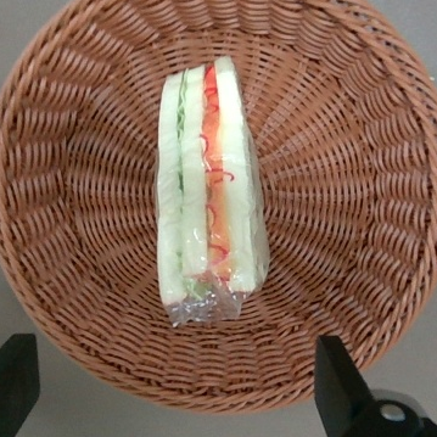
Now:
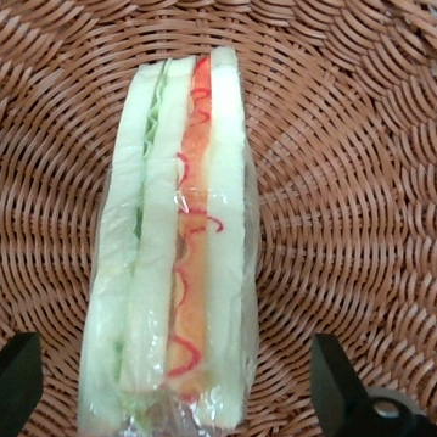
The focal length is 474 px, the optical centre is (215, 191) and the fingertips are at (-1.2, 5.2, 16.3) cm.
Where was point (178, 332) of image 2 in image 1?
[213, 241]
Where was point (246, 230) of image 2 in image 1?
[249, 177]
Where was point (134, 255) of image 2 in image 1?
[180, 199]
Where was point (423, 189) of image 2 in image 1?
[380, 138]
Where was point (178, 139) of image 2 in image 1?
[199, 125]
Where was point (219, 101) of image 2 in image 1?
[224, 96]
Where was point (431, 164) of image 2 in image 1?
[383, 120]
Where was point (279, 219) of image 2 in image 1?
[278, 172]
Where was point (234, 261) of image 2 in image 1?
[242, 196]
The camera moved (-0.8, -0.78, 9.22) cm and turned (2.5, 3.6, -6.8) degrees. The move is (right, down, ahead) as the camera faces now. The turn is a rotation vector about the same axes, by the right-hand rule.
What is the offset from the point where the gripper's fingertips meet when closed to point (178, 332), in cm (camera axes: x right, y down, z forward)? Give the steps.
Match in image 1: (213, 241)
Lens distortion: small
With the camera's turn undone = (213, 241) rotated by (-2.5, -3.6, 6.8) degrees = (176, 260)
Shift in y = 260 - 332 = -72 px
Pixels from centre = 260 - 191 = 69 px
Depth = (focal length × move down - pixels from centre × move ahead) / shift = (474 × (-0.78) - 69 × 9.22) / (-72) = (-369.72 - 636.18) / (-72) = -1005.9 / (-72) = 14.0 cm
Right of the camera = (x - centre x) × depth / focal length = (178 - 215) × 14.0 / 474 = -1.1 cm
Down from the camera = (y - centre y) × depth / focal length = (332 - 191) × 14.0 / 474 = 4.2 cm
Offset = (right, down, depth) - fingertips = (-1.1, 4.2, 14.0) - (-1.2, 5.2, 16.3) = (0.1, -1.0, -2.3) cm
Between the fingers? maybe
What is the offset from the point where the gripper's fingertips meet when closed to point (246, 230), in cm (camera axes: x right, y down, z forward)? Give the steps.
Match in image 1: (249, 177)
Lens distortion: small
With the camera's turn undone = (249, 177) rotated by (-2.5, -3.6, 6.8) degrees = (219, 200)
Shift in y = 200 - 230 = -30 px
Pixels from centre = 200 - 191 = 9 px
Depth = (focal length × move down - pixels from centre × move ahead) / shift = (474 × (-0.78) - 9 × 9.22) / (-30) = (-369.72 - 82.98) / (-30) = -452.7 / (-30) = 15.1 cm
Right of the camera = (x - centre x) × depth / focal length = (246 - 215) × 15.1 / 474 = 1.0 cm
Down from the camera = (y - centre y) × depth / focal length = (230 - 191) × 15.1 / 474 = 1.2 cm
Offset = (right, down, depth) - fingertips = (1.0, 1.2, 15.1) - (-1.2, 5.2, 16.3) = (2.2, -4.0, -1.2) cm
Between the fingers? no
